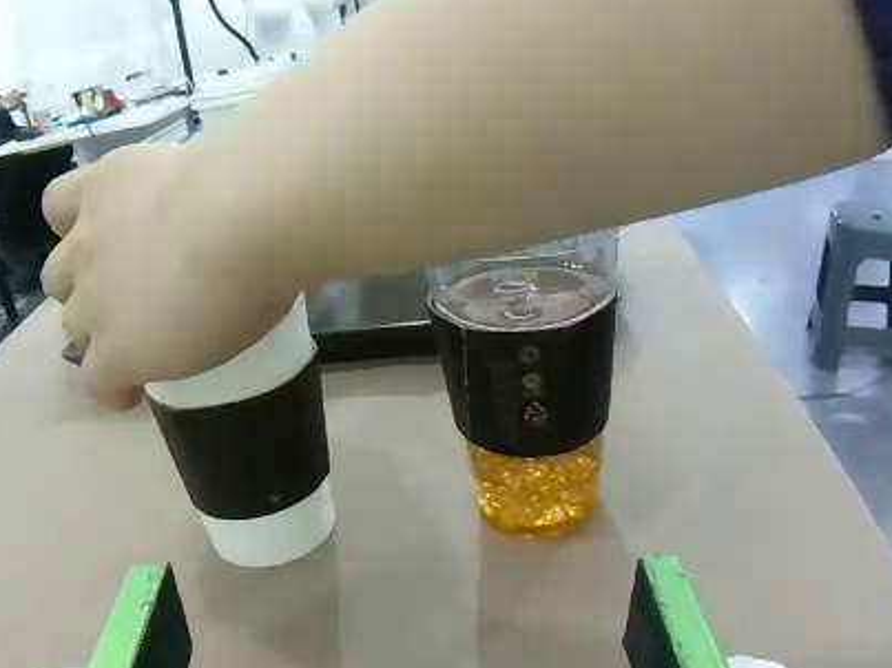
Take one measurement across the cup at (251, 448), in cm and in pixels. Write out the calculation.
Actual span ~ 6.8 cm
Edge pixels: (181, 479), (323, 417)
Apparent span = sqrt((323 - 181)**2 + (479 - 417)**2) = 155 px
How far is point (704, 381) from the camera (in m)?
0.44
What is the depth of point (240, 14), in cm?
215.8
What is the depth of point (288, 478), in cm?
33.3
